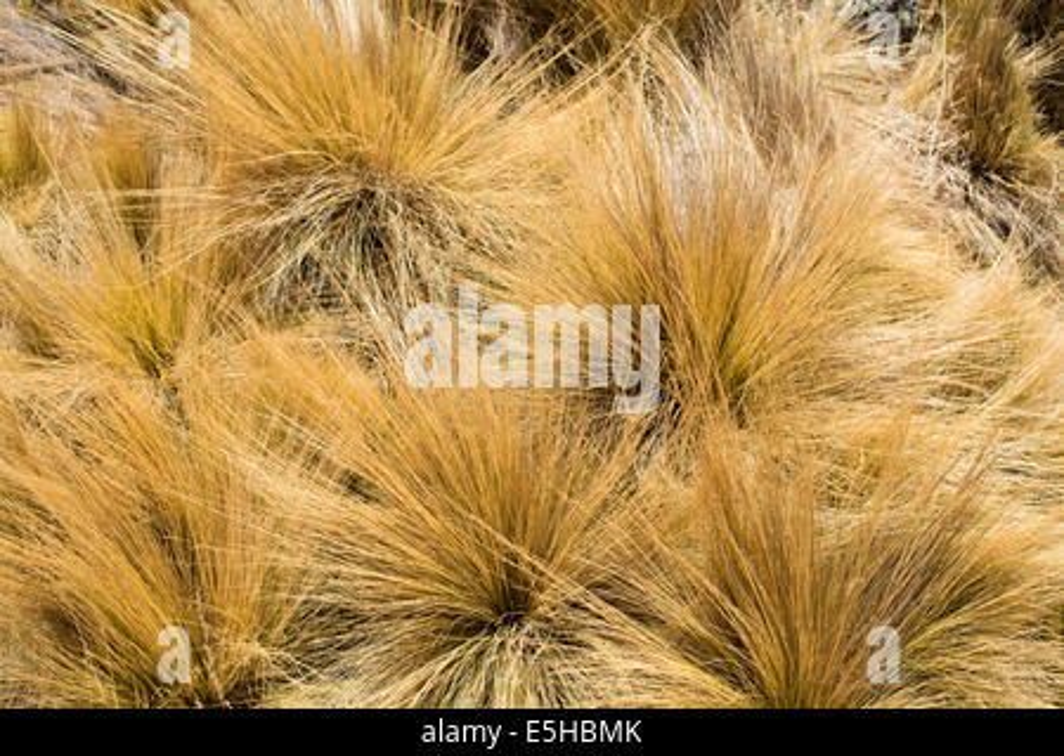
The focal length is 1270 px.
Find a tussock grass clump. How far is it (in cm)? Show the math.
Position in the image: (450, 535)
Endpoints: (266, 346), (582, 700)
Size in pixels = √((582 − 266)² + (700 − 346)²) = 475 px
Actual size ≈ 80.0 cm
Depth = focal length × actual size ÷ size in pixels = 1270 × 80.0 ÷ 475 = 213.9 cm
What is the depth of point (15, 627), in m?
2.070
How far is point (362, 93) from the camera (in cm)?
267.8
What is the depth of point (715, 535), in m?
2.044
